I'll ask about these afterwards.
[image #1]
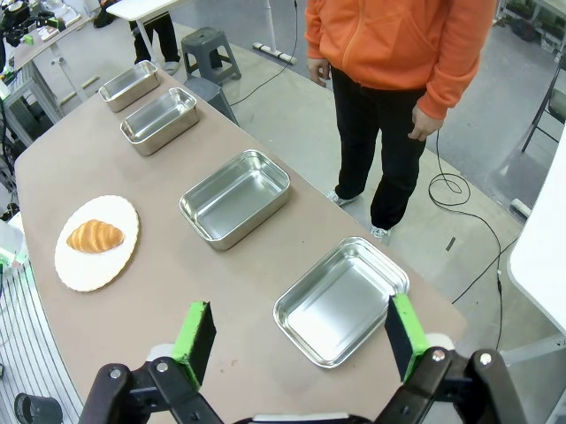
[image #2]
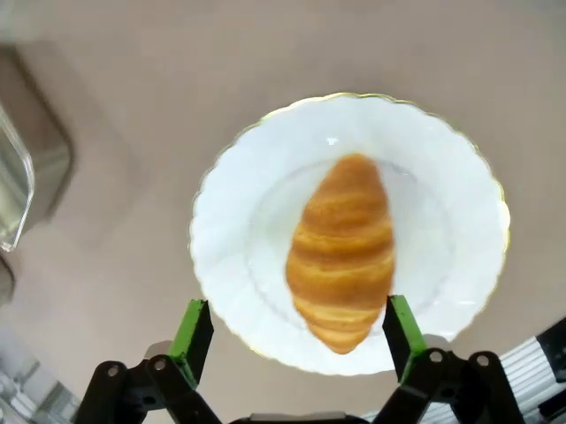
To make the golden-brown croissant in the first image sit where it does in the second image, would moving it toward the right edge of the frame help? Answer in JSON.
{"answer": "yes"}
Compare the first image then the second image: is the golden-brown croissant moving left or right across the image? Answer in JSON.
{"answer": "right"}
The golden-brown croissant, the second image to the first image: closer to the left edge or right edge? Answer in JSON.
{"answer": "left edge"}
